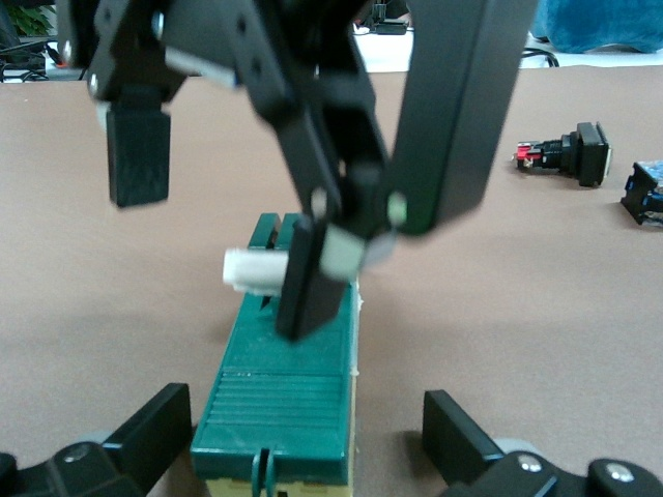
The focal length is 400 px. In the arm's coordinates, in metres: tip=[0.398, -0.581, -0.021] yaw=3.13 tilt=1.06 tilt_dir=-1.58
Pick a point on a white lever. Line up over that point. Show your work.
White lever: at (254, 267)
Where the gripper would land: (309, 404)
Offset right in the image: about -0.015 m
Offset up in the image: about 0.009 m
Image right, in the arm's axes = (cos(yaw), sin(yaw)) = (cos(3.13), sin(3.13)) = (-1.000, 0.012)
Image up, in the arm's axes = (-sin(yaw), cos(yaw)) = (-0.012, -1.000)
Move = offset right * image right + offset up * image up = -0.015 * (-1.000, 0.012) + 0.009 * (-0.012, -1.000) = (0.015, -0.009) m
Target = tip + move = (0.398, -0.581) + (0.015, -0.009) = (0.413, -0.590) m
Distance to move = sqrt(0.015^2 + (-0.009)^2) = 0.017 m
Lined up before moving (within 0.02 m)? 0.017 < 0.02, so yes
